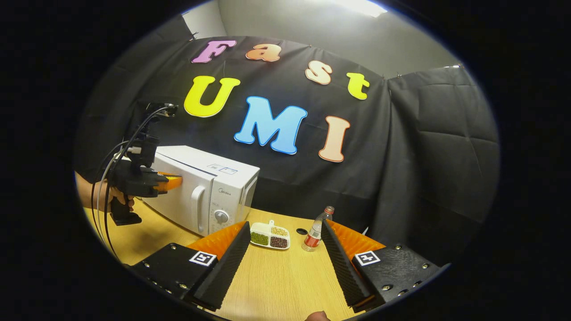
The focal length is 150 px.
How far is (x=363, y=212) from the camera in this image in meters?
0.752

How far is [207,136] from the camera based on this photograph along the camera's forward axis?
692mm

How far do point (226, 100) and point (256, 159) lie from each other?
43.1 cm

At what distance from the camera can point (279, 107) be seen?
0.729 meters

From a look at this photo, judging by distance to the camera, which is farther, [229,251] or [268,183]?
[268,183]

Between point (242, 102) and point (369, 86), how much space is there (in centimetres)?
90.4

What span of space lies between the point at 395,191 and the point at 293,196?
574 mm

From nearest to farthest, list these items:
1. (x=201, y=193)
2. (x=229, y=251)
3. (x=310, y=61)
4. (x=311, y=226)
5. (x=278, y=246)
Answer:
1. (x=229, y=251)
2. (x=201, y=193)
3. (x=278, y=246)
4. (x=311, y=226)
5. (x=310, y=61)

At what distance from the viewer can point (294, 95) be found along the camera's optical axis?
2.403ft

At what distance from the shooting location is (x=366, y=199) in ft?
2.476

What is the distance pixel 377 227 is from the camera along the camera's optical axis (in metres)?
0.585

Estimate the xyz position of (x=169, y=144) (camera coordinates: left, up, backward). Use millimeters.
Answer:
(721, 138, -653)

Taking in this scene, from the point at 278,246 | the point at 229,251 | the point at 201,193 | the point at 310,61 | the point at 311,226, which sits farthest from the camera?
the point at 310,61

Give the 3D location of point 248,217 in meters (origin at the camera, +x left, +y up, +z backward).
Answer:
(0.161, -0.261, -0.551)

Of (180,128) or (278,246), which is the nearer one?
(278,246)

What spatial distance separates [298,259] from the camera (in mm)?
352

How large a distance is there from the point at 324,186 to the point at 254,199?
40.6cm

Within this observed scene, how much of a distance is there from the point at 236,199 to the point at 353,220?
0.768m

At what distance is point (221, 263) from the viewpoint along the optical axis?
0.064m

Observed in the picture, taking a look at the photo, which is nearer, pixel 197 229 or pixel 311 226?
pixel 197 229

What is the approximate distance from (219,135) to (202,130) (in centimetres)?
11.5

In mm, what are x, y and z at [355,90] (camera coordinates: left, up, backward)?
(-480, 576, -772)

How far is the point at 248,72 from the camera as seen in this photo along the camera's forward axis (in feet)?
2.239
